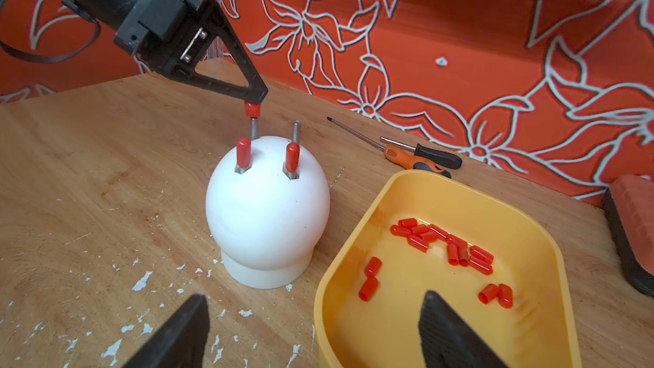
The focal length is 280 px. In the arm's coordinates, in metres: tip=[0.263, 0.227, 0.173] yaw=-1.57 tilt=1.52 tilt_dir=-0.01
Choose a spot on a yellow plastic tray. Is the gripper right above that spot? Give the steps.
Yellow plastic tray: pixel (371, 358)
Where the gripper would land: below the image
Error right in the image ≈ 0.064 m
Error up in the image ≈ 0.065 m
Image right, in the arm's axes = (cos(yaw), sin(yaw)) = (cos(-1.57), sin(-1.57)) = (0.001, -1.000)
Image up, in the arm's axes = (-sin(yaw), cos(yaw)) = (1.000, 0.001)
Move = error right × image right + error up × image up = 0.064 × (0.001, -1.000) + 0.065 × (1.000, 0.001) = (0.065, -0.064) m
New position = tip + move = (0.263, 0.227) + (0.065, -0.064) = (0.328, 0.163) m
Distance to move = √(0.065² + (-0.064)²) = 0.091 m
Lined up (within 0.02 m)? 0.091 ≥ 0.02, so no
